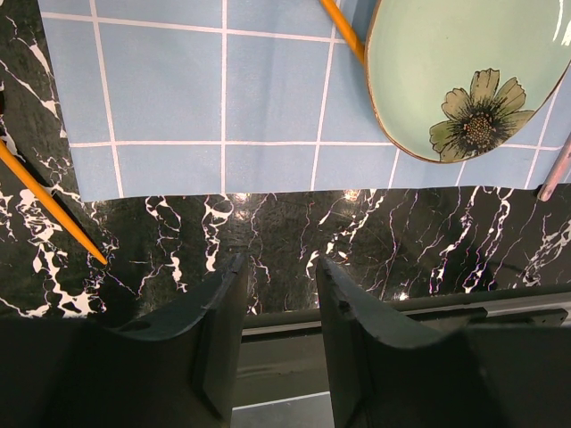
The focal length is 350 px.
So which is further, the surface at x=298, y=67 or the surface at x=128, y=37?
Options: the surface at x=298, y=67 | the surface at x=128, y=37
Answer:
the surface at x=298, y=67
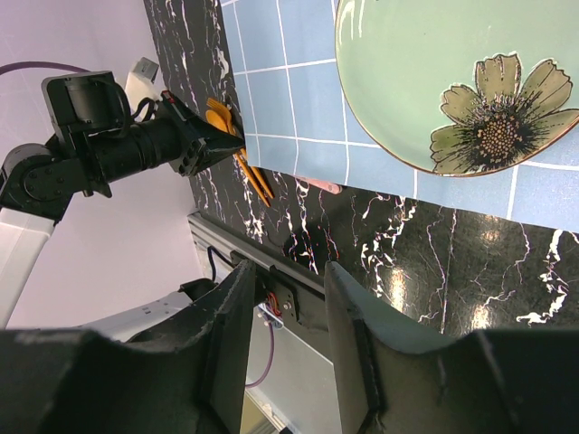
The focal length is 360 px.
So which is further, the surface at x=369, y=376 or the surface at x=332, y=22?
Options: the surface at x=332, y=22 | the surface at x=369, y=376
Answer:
the surface at x=332, y=22
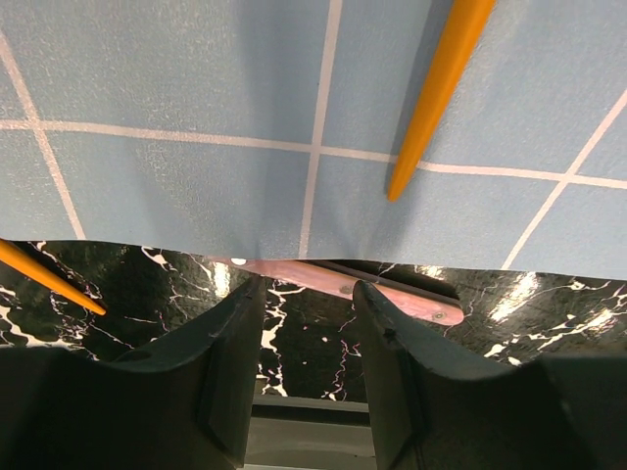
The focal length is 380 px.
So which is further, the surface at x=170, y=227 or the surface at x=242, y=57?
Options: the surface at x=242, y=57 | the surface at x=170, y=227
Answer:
the surface at x=170, y=227
